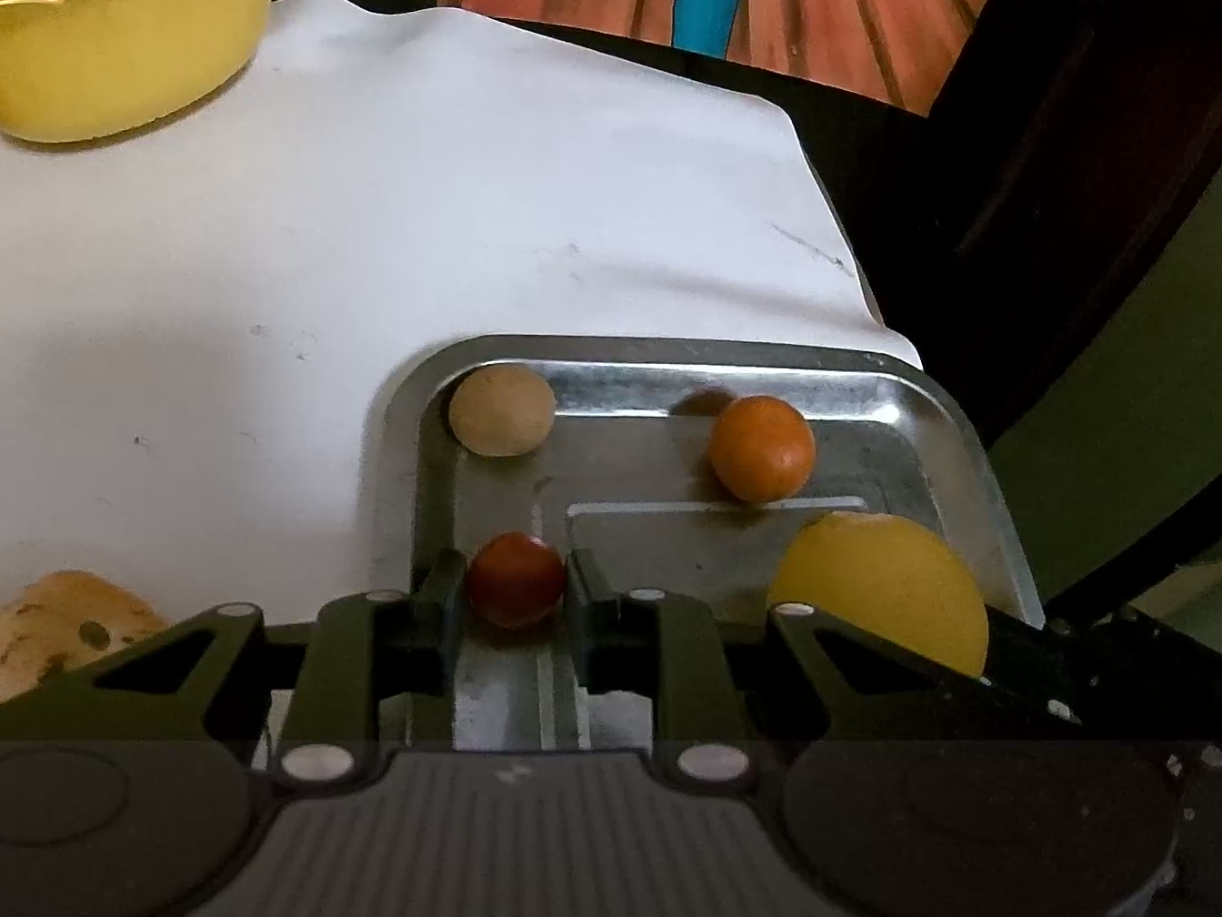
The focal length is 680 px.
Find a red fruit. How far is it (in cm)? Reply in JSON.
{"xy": [516, 575], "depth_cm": 14.6}
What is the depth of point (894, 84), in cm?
64.1
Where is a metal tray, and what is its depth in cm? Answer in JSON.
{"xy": [623, 485], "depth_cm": 19.9}
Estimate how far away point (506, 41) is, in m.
0.38
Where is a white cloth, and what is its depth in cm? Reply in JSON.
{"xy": [178, 325], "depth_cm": 21.6}
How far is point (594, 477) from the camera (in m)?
0.20
